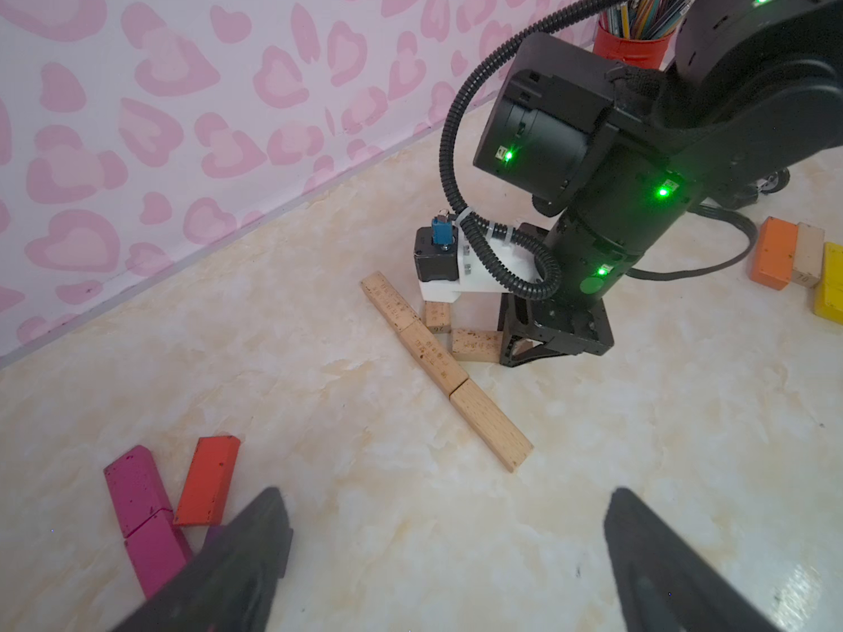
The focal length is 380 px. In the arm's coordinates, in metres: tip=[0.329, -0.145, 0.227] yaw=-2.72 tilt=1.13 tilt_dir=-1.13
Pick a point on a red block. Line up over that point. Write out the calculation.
Red block: pixel (208, 480)
Going straight down, the gripper lands at: (459, 571)
Error right in the picture ≈ -0.195 m
Error up in the picture ≈ 0.056 m
Picture right, in the arm's axes = (cos(yaw), sin(yaw)) = (cos(-2.72), sin(-2.72)) = (-0.912, -0.409)
Picture up, in the arm's axes = (-sin(yaw), cos(yaw)) = (0.409, -0.912)
Move = error right × picture right + error up × picture up = -0.195 × (-0.912, -0.409) + 0.056 × (0.409, -0.912) = (0.201, 0.029) m
Goal = tip + move = (0.329, -0.145) + (0.201, 0.029) = (0.530, -0.116) m
Length of the move = √(0.201² + 0.029²) = 0.203 m
Lined up before moving (within 0.02 m)? 0.203 ≥ 0.02, so no
